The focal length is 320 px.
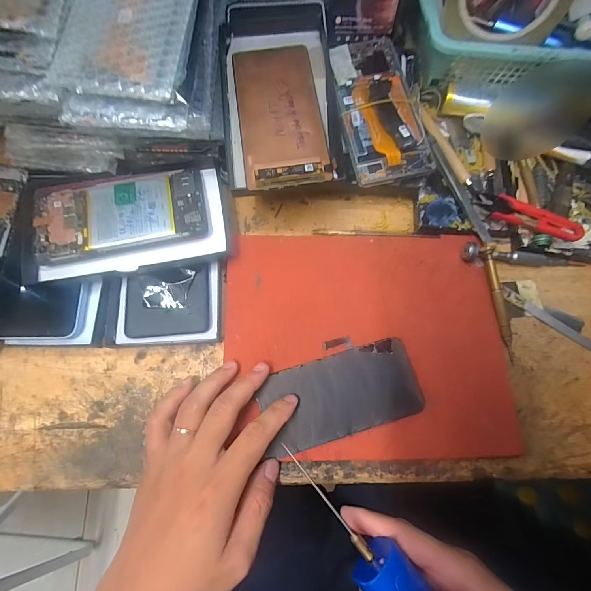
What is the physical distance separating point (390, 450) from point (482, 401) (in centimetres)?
9.2

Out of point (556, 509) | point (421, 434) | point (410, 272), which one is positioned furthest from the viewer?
point (556, 509)

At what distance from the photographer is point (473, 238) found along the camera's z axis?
0.31m

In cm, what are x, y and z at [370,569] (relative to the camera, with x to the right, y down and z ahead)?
(5.4, 19.6, 22.5)

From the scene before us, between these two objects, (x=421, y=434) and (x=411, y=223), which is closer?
(x=421, y=434)

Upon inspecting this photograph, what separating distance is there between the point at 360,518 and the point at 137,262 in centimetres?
28.2

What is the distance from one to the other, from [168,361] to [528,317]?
34.1 centimetres

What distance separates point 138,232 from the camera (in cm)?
28.5

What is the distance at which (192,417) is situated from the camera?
0.777 ft

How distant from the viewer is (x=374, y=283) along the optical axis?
12.08 inches

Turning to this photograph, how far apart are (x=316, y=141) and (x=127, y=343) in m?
0.24

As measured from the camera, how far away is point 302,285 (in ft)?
1.00

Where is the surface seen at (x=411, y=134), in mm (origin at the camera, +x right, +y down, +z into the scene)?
(109, -151, 295)

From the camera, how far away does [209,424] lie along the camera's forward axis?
9.16 inches

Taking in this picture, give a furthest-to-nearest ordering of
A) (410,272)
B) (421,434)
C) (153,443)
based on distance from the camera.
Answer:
(410,272), (421,434), (153,443)

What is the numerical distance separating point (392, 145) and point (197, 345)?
26.1 cm

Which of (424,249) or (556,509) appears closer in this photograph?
(424,249)

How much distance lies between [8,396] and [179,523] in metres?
0.20

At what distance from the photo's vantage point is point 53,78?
0.724 ft

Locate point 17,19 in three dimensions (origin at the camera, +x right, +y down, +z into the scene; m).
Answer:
(-0.181, -0.179, 0.205)

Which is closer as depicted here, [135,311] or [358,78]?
[135,311]

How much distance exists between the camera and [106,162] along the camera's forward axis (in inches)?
12.11

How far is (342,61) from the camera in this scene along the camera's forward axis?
323mm
